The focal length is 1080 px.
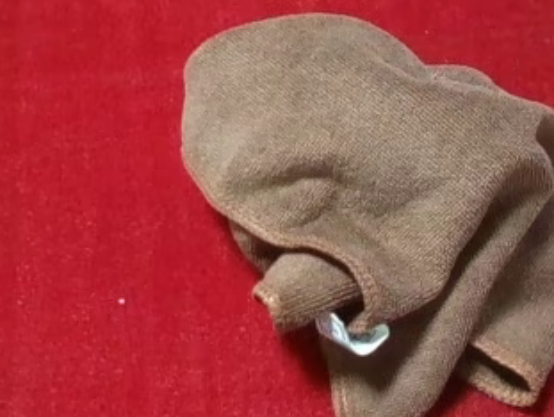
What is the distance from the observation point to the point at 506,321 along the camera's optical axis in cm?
38.6

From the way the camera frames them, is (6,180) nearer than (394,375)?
No

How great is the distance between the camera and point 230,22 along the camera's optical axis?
1.582 ft

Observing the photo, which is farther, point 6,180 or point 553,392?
point 6,180

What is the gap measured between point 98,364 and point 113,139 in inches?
3.98

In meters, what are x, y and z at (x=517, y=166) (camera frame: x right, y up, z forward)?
(0.079, 0.014, 0.363)

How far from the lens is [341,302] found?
0.360 metres

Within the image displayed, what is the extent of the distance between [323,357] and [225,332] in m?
0.037

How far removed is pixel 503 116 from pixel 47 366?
18.4 cm

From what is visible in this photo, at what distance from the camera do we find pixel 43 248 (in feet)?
1.377

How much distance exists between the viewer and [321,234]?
37.2 centimetres

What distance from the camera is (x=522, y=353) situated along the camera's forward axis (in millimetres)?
381

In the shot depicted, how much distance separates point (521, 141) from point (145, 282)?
5.83 inches

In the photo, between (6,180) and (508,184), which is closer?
(508,184)

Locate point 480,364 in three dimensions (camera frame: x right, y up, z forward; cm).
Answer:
(7.2, -5.5, 39.1)

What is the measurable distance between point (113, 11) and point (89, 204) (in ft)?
0.337

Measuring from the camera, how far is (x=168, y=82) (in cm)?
46.4

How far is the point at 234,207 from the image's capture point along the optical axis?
386mm

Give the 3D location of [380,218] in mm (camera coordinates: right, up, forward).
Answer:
(35, -3, 375)

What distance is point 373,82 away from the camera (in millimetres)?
370

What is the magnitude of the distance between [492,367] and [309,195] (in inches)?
3.54
